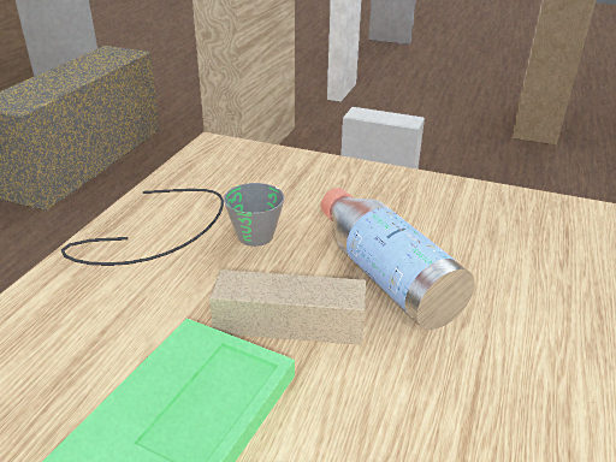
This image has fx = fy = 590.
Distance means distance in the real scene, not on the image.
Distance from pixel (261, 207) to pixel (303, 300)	6 in
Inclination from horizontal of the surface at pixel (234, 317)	90 deg
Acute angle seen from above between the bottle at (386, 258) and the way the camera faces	30 deg
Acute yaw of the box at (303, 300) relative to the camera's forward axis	85 deg
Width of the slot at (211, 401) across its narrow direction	2 in
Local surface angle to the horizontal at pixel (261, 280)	0 deg
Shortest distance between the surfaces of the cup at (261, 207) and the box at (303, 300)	3 in
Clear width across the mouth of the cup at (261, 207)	2 in
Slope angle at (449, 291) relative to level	90 deg
